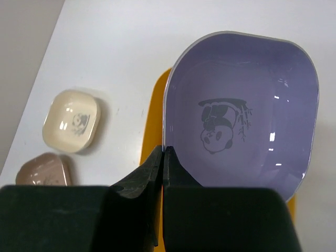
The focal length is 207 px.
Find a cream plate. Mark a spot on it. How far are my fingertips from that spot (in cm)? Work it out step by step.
Where the fingertips would meet: pixel (164, 151), depth ≈ 14.9 cm
Cream plate: pixel (72, 120), depth ≈ 51.4 cm
Forward = object depth - fingertip depth = 51.4 - 14.9 = 36.5 cm
Right of the fingertips ≈ -24.5 cm
Down from the fingertips ≈ -2.8 cm
Total distance = √(forward² + right² + down²) = √(36.5² + (-24.5)² + (-2.8)²) = 44.0 cm
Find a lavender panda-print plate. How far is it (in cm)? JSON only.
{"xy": [247, 104], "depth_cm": 17.4}
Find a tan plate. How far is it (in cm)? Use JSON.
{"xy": [45, 171], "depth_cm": 50.2}
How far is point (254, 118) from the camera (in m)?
0.18
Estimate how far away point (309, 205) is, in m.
0.33
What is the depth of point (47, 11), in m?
0.59
